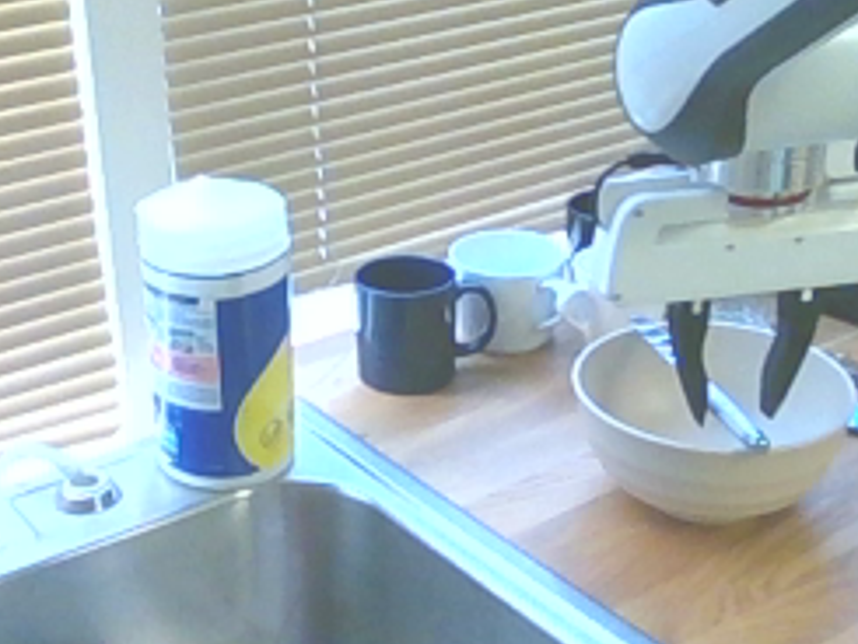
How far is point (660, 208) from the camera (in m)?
0.833
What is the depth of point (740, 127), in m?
0.684
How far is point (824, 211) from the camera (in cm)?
85.0
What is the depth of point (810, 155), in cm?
80.3
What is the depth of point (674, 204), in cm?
83.3
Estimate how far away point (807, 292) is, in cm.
87.7
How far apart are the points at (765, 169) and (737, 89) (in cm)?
16.5
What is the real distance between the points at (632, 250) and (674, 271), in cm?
3.2
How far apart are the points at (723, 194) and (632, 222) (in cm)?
5.7
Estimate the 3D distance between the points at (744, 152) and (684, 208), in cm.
13.0
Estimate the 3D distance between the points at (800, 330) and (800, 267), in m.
0.050
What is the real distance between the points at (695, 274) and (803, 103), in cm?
19.0
